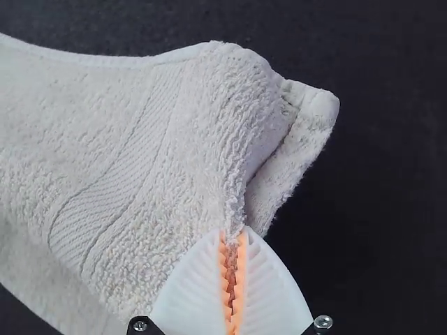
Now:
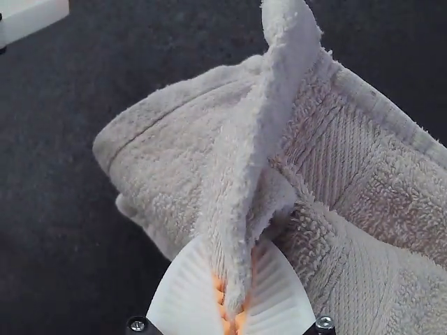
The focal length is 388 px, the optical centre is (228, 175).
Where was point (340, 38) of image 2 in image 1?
out of view
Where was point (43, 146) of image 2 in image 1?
out of view
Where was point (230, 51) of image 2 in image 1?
out of view
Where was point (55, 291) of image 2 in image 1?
out of view
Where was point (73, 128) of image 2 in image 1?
out of view
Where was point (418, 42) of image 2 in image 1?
[19, 30]
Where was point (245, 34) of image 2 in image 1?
out of view
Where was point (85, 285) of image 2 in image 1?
out of view
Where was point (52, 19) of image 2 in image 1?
out of view
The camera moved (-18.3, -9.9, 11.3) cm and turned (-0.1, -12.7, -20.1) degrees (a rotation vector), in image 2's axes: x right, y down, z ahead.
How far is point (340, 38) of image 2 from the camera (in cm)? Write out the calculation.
Match in image 1: out of view, so can't triangulate
Depth by eye ≈ 20.8 cm
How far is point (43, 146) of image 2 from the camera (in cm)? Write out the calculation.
Match in image 1: out of view, so can't triangulate
Depth by eye ≈ 27.5 cm
